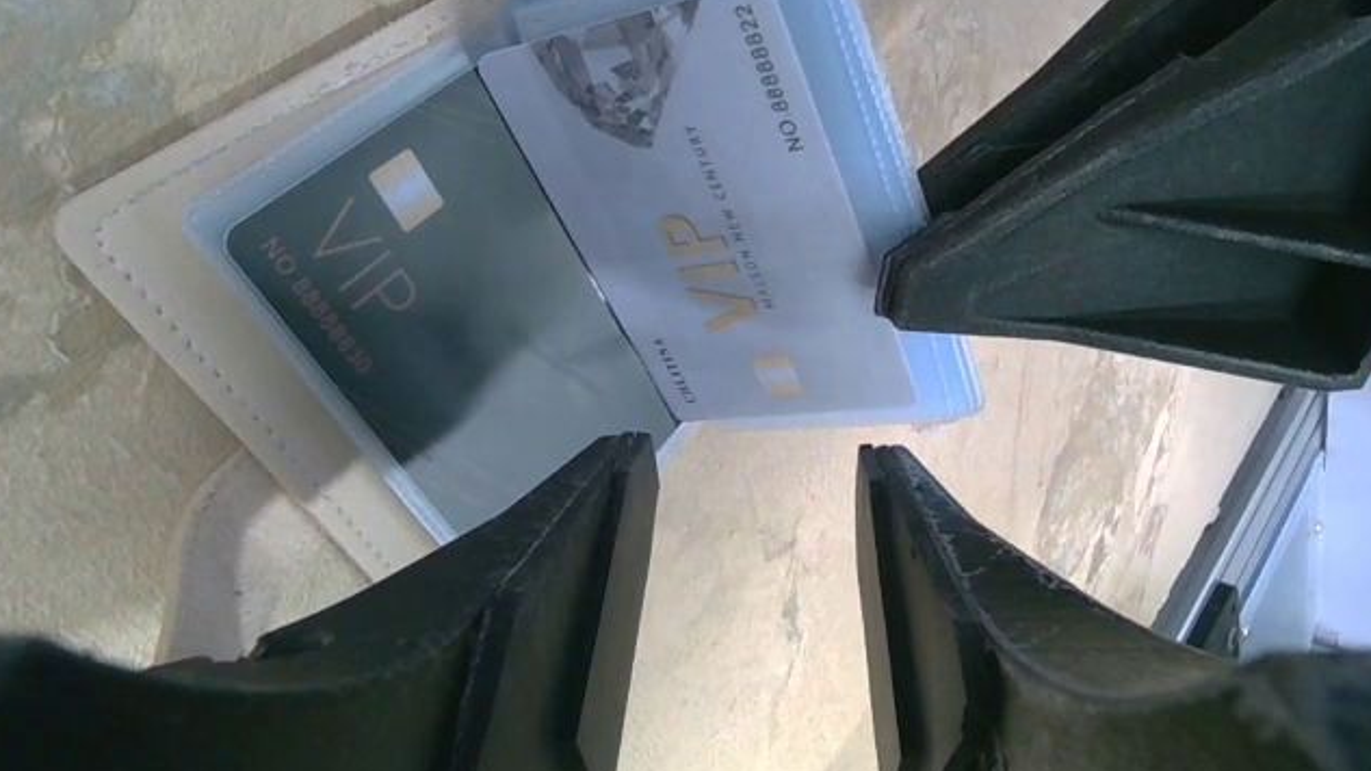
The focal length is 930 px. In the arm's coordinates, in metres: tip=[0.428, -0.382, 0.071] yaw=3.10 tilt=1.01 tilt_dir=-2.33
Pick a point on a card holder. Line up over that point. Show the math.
Card holder: at (131, 245)
Going straight down, the gripper lands at: (567, 402)
Error right in the image ≈ -0.070 m
Error up in the image ≈ 0.035 m
Image right, in the arm's axes = (cos(yaw), sin(yaw)) = (cos(3.10), sin(3.10)) = (-0.999, 0.042)
Image up, in the arm's axes = (-sin(yaw), cos(yaw)) = (-0.042, -0.999)
Move = error right × image right + error up × image up = -0.070 × (-0.999, 0.042) + 0.035 × (-0.042, -0.999) = (0.068, -0.038) m
Target = tip + move = (0.428, -0.382) + (0.068, -0.038) = (0.496, -0.420) m
Length of the move = √(0.068² + (-0.038)²) = 0.078 m
Lined up before moving (within 0.02 m)? 0.078 ≥ 0.02, so no
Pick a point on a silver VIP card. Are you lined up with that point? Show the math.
Silver VIP card: at (715, 191)
Going straight down, the gripper lands at: (567, 402)
Error right in the image ≈ 0.006 m
Error up in the image ≈ 0.042 m
Image right, in the arm's axes = (cos(yaw), sin(yaw)) = (cos(3.10), sin(3.10)) = (-0.999, 0.042)
Image up, in the arm's axes = (-sin(yaw), cos(yaw)) = (-0.042, -0.999)
Move = error right × image right + error up × image up = 0.006 × (-0.999, 0.042) + 0.042 × (-0.042, -0.999) = (-0.008, -0.042) m
Target = tip + move = (0.428, -0.382) + (-0.008, -0.042) = (0.420, -0.424) m
Length of the move = √((-0.008)² + (-0.042)²) = 0.043 m
Lined up (within 0.02 m)? 0.043 ≥ 0.02, so no
